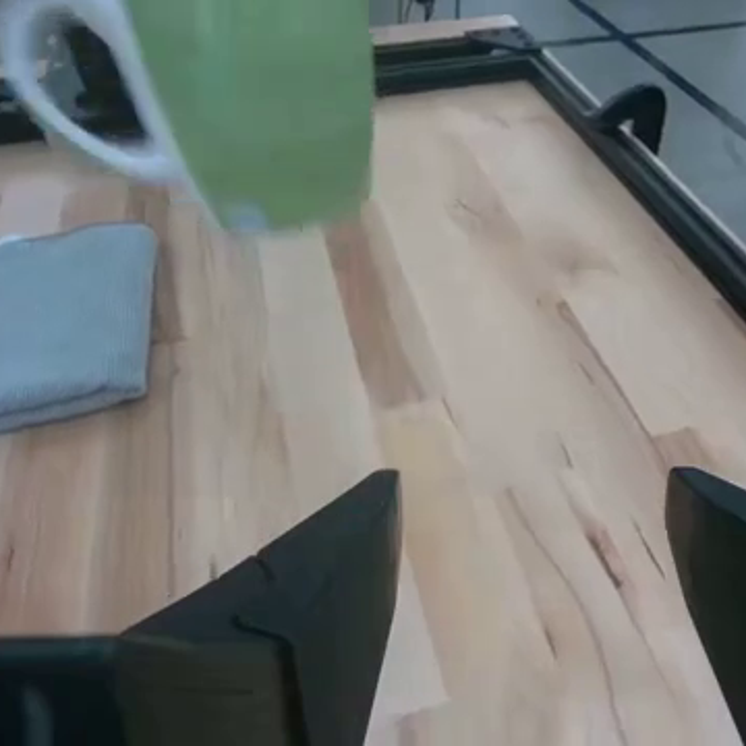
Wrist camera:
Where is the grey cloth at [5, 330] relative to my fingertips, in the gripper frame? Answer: left: 26.4 cm, down: 4.8 cm and forward: 25.2 cm
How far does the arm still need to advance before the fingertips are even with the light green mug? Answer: 13.1 cm
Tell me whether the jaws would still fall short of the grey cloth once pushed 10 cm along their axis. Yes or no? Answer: yes
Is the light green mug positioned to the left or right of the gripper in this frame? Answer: left
